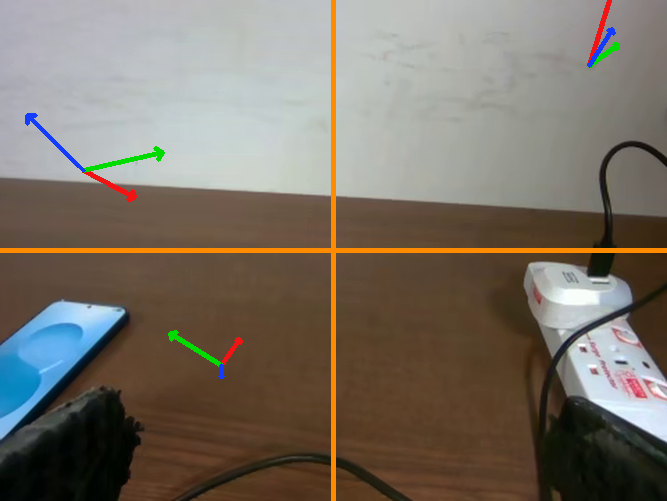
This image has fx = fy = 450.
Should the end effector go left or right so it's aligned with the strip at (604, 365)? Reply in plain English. Going by the photo, right.
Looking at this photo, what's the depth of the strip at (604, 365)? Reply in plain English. I'd say 31.4 centimetres.
